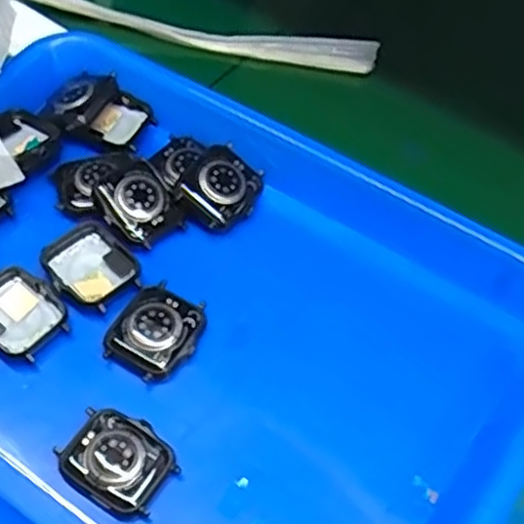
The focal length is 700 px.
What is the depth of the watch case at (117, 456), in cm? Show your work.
Endpoints: (55, 448), (147, 516)
Real span ≈ 4.9 cm
Span in the image = √((147 - 55)² + (516 - 448)²) = 114 px
Distance = focal length × real span / span in the image = 700 × 4.9 / 114 = 30.1 cm
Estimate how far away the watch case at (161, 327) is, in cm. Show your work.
Endpoints: (192, 302), (145, 381)
Real span ≈ 4.3 cm
Span in the image = √((192 - 145)² + (381 - 302)²) = 92 px
Distance = focal length × real span / span in the image = 700 × 4.3 / 92 = 32.7 cm
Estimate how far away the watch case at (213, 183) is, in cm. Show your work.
Endpoints: (242, 159), (192, 219)
Real span ≈ 4.1 cm
Span in the image = √((242 - 192)² + (219 - 159)²) = 78 px
Distance = focal length × real span / span in the image = 700 × 4.1 / 78 = 36.8 cm
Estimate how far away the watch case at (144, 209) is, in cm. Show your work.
Endpoints: (111, 170), (158, 239)
Real span ≈ 4.2 cm
Span in the image = √((158 - 111)² + (239 - 170)²) = 83 px
Distance = focal length × real span / span in the image = 700 × 4.2 / 83 = 35.4 cm
